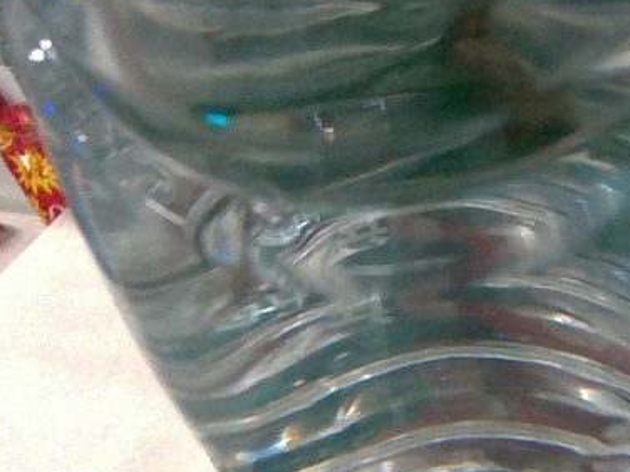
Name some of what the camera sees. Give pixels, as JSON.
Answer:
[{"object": "bottle", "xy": [421, 245]}]

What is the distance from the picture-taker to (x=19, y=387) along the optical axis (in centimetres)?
28.0

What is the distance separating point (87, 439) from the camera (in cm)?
25.0

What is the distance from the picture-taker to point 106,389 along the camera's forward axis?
26.6 centimetres

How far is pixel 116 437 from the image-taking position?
0.247 metres

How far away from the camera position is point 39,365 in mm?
286
